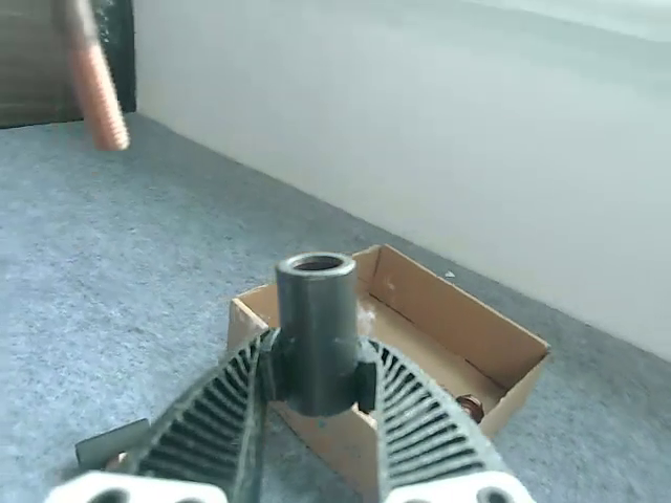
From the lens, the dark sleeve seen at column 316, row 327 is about 10.3 centimeters away.
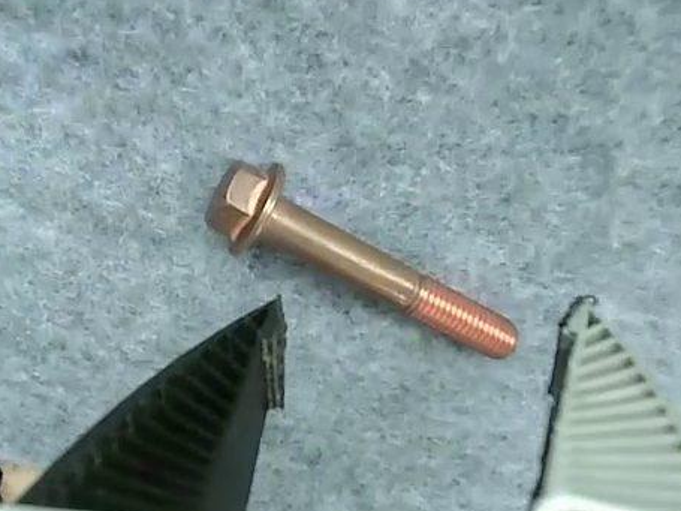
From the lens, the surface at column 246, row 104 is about 13.4 centimeters away.
